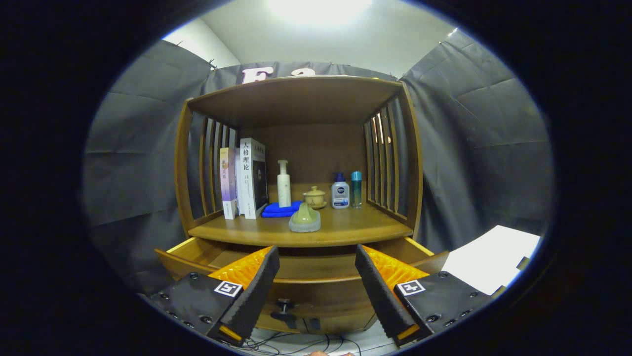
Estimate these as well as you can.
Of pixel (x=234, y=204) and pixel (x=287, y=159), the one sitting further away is pixel (x=287, y=159).
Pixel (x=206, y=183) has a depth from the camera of 405 mm.
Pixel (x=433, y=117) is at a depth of 913 mm.
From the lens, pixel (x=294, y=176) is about 624 mm away.
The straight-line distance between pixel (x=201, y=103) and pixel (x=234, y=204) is 351 mm.
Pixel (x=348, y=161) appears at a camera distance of 627 mm.
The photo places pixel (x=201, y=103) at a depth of 283 mm.
